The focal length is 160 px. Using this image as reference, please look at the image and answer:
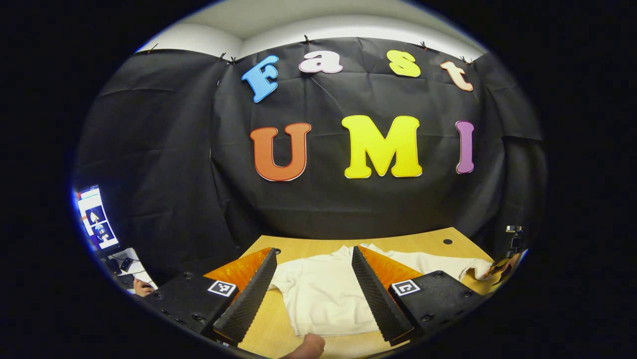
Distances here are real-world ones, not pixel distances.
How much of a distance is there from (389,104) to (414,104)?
0.129 m

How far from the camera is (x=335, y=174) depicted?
66.4cm

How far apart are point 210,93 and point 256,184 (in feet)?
2.309

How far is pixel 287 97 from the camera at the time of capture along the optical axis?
65.9 cm

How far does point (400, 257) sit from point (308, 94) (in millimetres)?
895

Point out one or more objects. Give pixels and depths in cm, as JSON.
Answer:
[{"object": "tabletop", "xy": [308, 247], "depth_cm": 68.5}]

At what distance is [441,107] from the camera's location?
51.0cm

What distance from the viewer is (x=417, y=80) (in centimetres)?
51.0

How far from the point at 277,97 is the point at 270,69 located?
0.244 meters

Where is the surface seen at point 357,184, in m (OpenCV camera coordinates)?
(0.166, 0.006, 0.651)

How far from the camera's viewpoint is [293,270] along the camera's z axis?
501 mm

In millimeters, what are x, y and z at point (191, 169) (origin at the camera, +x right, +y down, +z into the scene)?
(-661, -81, 641)

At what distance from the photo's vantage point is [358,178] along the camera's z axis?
0.646 metres

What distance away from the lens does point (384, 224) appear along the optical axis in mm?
667

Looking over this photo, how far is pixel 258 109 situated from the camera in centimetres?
69.6
